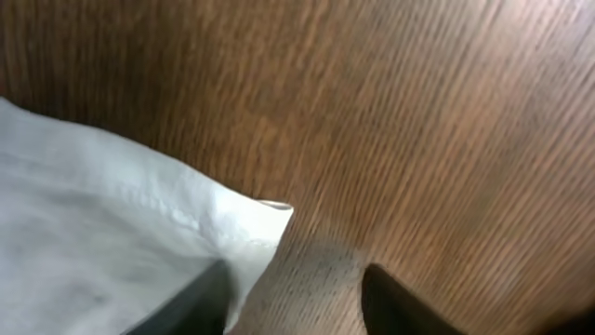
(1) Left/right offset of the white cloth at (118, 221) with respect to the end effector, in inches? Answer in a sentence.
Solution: Taken left-right from the claw, the white cloth at (118, 221) is located 2.2 inches to the left.
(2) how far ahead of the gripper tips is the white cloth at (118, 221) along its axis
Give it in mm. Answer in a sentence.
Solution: The approach depth from the fingertips to the white cloth at (118, 221) is about 6 millimeters.
